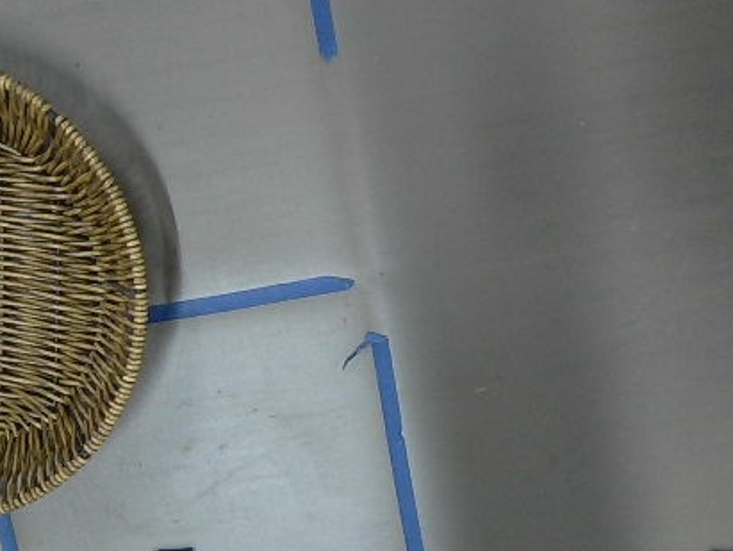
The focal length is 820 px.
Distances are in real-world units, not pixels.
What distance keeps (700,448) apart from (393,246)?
0.669ft

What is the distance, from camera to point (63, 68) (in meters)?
0.447

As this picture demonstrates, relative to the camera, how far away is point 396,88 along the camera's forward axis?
44.2 centimetres

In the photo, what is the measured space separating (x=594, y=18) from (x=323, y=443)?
0.271 m

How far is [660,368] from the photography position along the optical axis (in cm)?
45.2

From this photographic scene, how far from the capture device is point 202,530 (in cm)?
46.8

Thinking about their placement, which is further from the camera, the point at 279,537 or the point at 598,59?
the point at 279,537

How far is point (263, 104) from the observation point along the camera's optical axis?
44.5 cm

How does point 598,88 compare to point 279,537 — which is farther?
point 279,537

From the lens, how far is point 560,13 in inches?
17.15

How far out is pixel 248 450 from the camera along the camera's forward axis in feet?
1.519

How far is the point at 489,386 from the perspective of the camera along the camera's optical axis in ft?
1.494

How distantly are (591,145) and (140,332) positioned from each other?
0.841 feet

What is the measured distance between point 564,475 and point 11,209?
0.337 metres

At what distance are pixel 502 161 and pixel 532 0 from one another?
0.084 meters

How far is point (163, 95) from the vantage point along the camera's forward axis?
1.464 ft

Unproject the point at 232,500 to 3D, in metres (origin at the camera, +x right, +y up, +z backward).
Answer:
(-0.076, -0.128, -0.466)

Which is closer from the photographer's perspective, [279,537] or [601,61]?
[601,61]

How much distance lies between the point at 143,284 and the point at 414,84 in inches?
6.94

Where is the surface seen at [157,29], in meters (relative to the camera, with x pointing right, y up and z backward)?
(-0.111, 0.131, -0.443)

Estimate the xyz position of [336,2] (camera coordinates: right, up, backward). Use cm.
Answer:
(-1.6, 14.4, -43.9)
